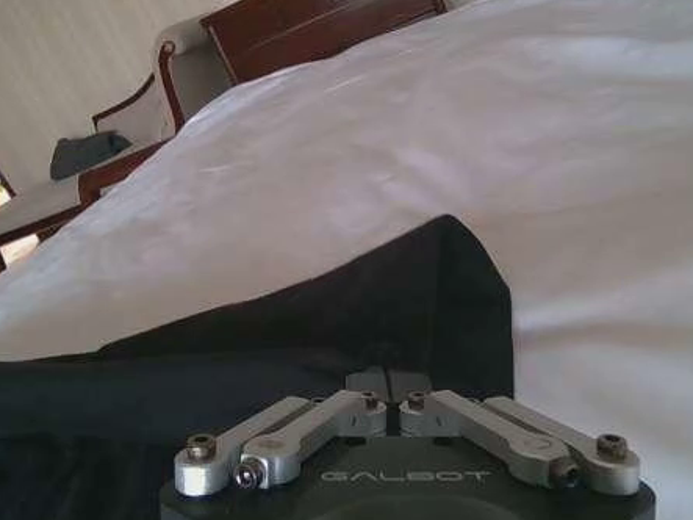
Prompt: Pixel [141, 259] vs pixel [32, 158]: is the first one nearer the camera? Reply YES or NO.
Response: YES

Prompt: Please tell me the depth of pixel [218, 35] as seen from the camera. (Unit: feet)
Response: 10.1 feet

Prompt: Report the depth value at pixel [238, 79]. (Unit: feet)
Response: 10.4 feet

Prompt: Estimate the true distance between pixel [218, 35] and pixel [66, 115]. (Unit: feet)
Response: 4.9 feet

Prompt: Give the depth of pixel [551, 342] relative to the camera. (Unit: feet)
Response: 0.9 feet

Prompt: Compute the depth of pixel [22, 65] in camera coordinates. (Unit: feet)
Response: 12.7 feet

Prompt: Any idea how far pixel [551, 342] is from pixel [32, 158] in feet?
Response: 15.0 feet

